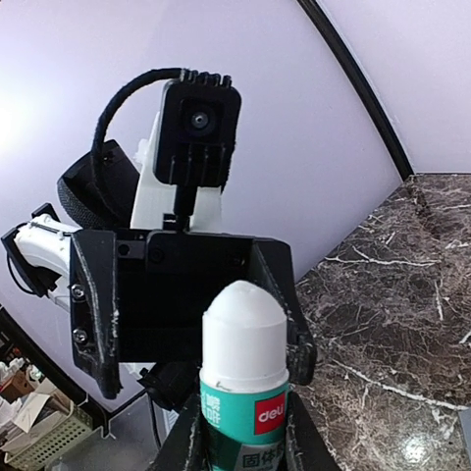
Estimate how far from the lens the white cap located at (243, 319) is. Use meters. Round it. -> 0.08 m
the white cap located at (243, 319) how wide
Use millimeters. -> 20 mm
